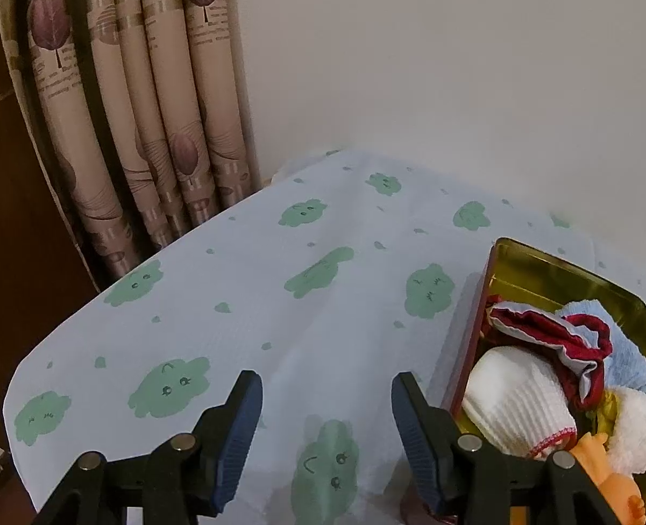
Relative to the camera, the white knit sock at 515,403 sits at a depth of 159 millimetres.
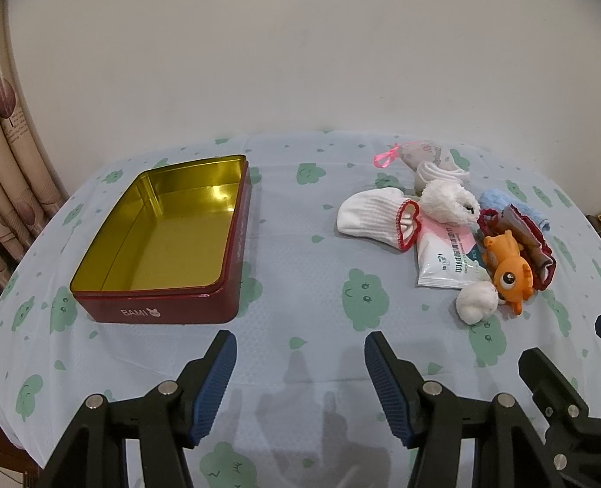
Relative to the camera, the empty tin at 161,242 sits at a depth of 316 millimetres.
